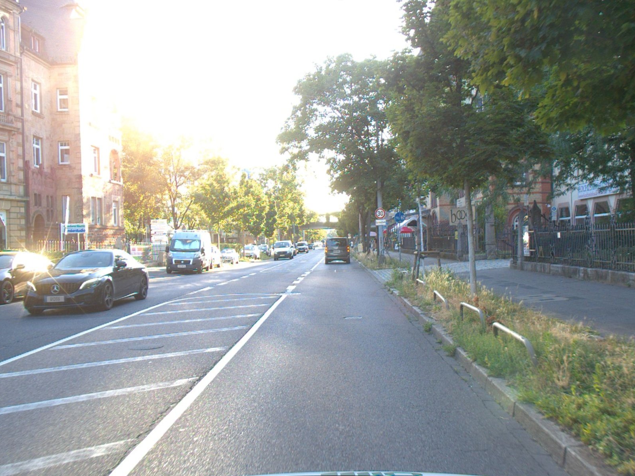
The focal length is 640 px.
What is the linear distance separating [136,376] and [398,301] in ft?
31.4

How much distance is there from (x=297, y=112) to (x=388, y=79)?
26.5 meters

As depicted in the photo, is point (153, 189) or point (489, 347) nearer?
point (489, 347)

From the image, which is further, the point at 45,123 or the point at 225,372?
the point at 45,123

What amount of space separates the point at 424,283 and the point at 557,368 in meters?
8.95

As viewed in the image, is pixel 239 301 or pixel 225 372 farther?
pixel 239 301

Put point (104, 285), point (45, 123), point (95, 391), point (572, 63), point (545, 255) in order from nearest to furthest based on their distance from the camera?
point (572, 63) → point (95, 391) → point (104, 285) → point (545, 255) → point (45, 123)

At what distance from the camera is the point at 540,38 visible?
4.92m

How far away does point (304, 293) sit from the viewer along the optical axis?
1905 cm

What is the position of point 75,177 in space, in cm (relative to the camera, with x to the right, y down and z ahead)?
(-1671, -400, 4479)

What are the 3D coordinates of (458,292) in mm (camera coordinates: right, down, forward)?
(2870, 1052, 12926)

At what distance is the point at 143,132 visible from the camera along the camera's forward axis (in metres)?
68.0

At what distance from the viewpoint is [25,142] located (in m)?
40.8

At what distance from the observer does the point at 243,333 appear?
10859 mm

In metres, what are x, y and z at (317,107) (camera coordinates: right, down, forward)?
(-0.02, -8.28, 42.62)

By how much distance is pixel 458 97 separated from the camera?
10.4 m

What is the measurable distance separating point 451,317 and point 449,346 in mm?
2259

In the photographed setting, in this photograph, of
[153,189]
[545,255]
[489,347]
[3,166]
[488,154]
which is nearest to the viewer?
[489,347]

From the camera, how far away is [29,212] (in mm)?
40934

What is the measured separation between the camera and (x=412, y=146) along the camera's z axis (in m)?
11.5

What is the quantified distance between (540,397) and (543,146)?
6.70 metres

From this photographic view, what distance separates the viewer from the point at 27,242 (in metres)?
40.6

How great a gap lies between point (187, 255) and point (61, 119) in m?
14.7
